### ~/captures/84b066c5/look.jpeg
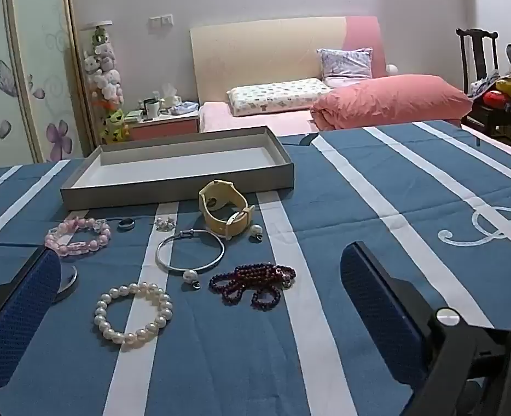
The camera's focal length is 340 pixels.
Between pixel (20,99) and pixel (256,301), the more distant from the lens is pixel (20,99).
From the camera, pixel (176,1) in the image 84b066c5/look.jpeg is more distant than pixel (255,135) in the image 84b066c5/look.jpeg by 1405 mm.
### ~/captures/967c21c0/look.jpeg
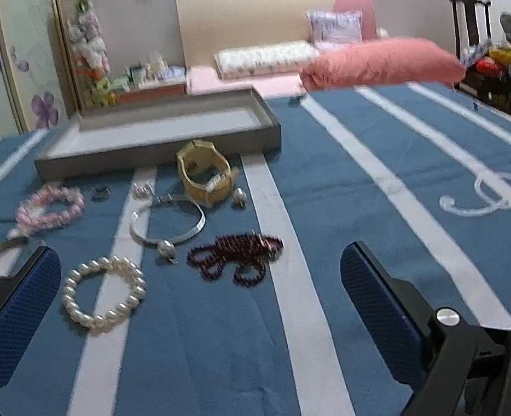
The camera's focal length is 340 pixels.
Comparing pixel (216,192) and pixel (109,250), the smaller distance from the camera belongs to pixel (109,250).
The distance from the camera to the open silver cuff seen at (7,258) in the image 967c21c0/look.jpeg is 252 mm.
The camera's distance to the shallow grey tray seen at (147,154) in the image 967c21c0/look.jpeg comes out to 387 mm.
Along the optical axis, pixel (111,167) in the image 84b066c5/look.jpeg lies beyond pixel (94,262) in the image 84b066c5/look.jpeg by 246 mm.
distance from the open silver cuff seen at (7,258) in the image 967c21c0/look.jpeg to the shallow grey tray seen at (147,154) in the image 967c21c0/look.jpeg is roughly 205 mm
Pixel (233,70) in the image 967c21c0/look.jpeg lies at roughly 1859 mm from the camera.
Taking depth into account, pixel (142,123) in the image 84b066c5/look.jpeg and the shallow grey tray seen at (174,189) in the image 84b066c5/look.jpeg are 1834 mm apart.
